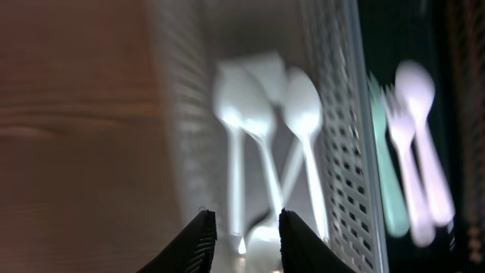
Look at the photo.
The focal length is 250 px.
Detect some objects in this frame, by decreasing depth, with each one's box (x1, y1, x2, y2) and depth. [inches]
- white plastic spoon: [213, 65, 246, 249], 9.8 in
- green plastic fork: [368, 73, 410, 237], 9.6 in
- white plastic spoon: [396, 61, 455, 227], 9.3 in
- white plastic spoon: [283, 68, 329, 243], 9.2 in

